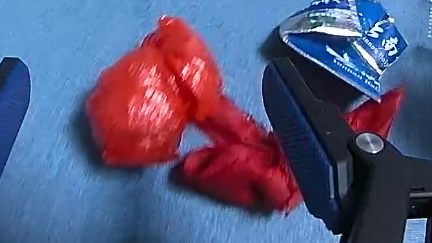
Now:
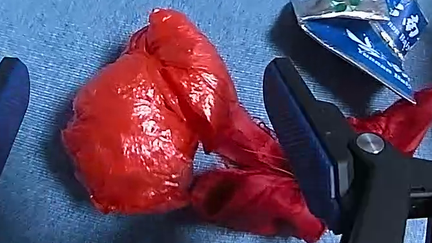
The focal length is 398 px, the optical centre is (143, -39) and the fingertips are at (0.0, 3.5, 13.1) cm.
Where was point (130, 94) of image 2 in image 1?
[138, 72]
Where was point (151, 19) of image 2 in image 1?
[159, 24]
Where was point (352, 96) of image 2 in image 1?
[335, 99]
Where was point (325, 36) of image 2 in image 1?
[305, 48]
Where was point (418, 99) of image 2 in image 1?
[383, 99]
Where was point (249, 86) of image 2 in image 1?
[239, 85]
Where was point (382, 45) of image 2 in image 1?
[360, 60]
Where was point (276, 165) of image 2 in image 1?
[256, 144]
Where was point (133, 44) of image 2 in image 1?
[145, 42]
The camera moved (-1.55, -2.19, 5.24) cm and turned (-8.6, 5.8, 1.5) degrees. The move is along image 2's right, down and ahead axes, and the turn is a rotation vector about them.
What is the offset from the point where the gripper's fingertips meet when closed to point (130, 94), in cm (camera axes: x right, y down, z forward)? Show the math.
Same point in image 1: (138, 72)
Lens distortion: small
With the camera's turn undone = (138, 72) rotated by (8.6, -5.8, -1.5) degrees = (100, 11)
Disparity in y = 11 − 94 = -83 px
Pixels from centre = 11 − (-39) = 50 px
Depth = (focal length × move down − pixels from centre × move ahead) / disparity = (398 × (-2.19) − 50 × 5.24) / (-83) = (-871.62 − 262) / (-83) = -1133.62 / (-83) = 13.7 cm
Right of the camera ≈ -0.5 cm
Down from the camera ≈ 4.7 cm
From the fingertips = (right, down, depth) − fingertips = (-0.5, 4.7, 13.7) − (0.0, 3.5, 13.1) = (-0.5, 1.2, 0.6) cm
Would the fingertips close on that exact spot? maybe
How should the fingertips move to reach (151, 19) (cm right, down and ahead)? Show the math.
Same point in image 1: (159, 24)
Lens distortion: small
With the camera's turn undone = (159, 24) rotated by (8.6, -5.8, -1.5) degrees = (120, -36)
Disparity in y = -36 − 19 = -55 px
Pixels from centre = -36 − (-39) = 3 px
Depth = (focal length × move down − pixels from centre × move ahead) / disparity = (398 × (-2.19) − 3 × 5.24) / (-55) = (-871.62 − 15.72) / (-55) = -887.34 / (-55) = 16.1 cm
Right of the camera = (x − centre x) × depth / focal length = (151 − 143) × 16.1 / 398 = 0.3 cm
Down from the camera = (y − centre y) × depth / focal length = (19 − (-39)) × 16.1 / 398 = 2.3 cm
From the fingertips = (right, down, depth) − fingertips = (0.3, 2.3, 16.1) − (0.0, 3.5, 13.1) = (0.3, -1.2, 3.0) cm
Would the fingertips close on that exact spot? no
